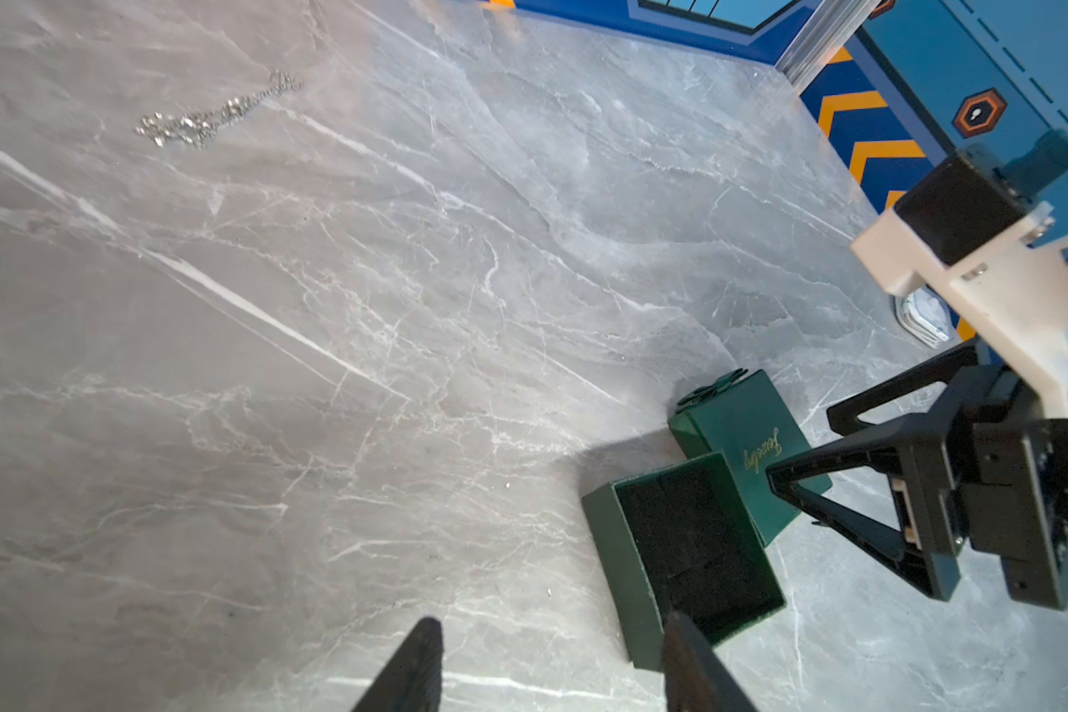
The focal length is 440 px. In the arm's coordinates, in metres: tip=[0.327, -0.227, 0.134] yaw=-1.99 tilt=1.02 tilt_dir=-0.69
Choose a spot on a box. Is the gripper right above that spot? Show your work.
Box: at (681, 549)
Going straight down, the gripper lands at: (446, 639)
Offset right in the picture ≈ 0.118 m
Offset up in the picture ≈ 0.040 m
Picture right, in the arm's axes = (cos(yaw), sin(yaw)) = (cos(-1.99), sin(-1.99)) = (-0.407, -0.913)
Picture up, in the arm's axes = (-sin(yaw), cos(yaw)) = (0.913, -0.407)
Move = offset right × picture right + offset up × picture up = 0.118 × (-0.407, -0.913) + 0.040 × (0.913, -0.407) = (-0.012, -0.124) m
Goal = tip + move = (0.327, -0.227) + (-0.012, -0.124) = (0.315, -0.351) m
Distance to move = √((-0.012)² + (-0.124)²) = 0.125 m
Lined up (within 0.02 m)? 0.125 ≥ 0.02, so no
